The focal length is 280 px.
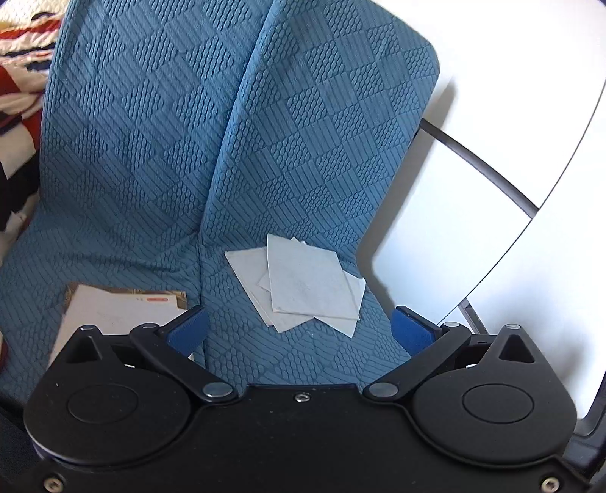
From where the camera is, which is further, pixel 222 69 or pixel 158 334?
pixel 222 69

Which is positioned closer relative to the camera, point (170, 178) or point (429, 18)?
point (170, 178)

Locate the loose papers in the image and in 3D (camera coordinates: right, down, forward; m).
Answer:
(303,284), at (0.007, 0.085, 0.545)

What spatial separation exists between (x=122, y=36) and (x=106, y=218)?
12.61 inches

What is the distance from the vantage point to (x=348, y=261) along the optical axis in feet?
2.214

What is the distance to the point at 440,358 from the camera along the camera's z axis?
0.072 m

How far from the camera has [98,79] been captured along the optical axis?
1.053ft

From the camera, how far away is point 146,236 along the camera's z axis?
0.463 meters

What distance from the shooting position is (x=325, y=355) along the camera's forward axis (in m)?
0.437

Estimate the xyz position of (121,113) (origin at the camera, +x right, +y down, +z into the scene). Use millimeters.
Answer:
(-299, -211, 370)

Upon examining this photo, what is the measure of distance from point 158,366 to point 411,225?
0.673 meters

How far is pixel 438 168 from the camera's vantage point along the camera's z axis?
1.945 feet

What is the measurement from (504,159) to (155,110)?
655 mm

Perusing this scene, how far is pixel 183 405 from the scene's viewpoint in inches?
2.05

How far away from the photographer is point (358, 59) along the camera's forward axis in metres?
0.415

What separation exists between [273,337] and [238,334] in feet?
0.186

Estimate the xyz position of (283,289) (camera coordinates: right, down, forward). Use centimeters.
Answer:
(-3.1, 9.0, 51.4)

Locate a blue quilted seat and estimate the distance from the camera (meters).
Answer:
(315, 159), 0.509 meters

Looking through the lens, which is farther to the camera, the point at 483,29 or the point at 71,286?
the point at 483,29

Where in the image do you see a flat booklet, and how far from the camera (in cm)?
[117,310], 30.0 cm
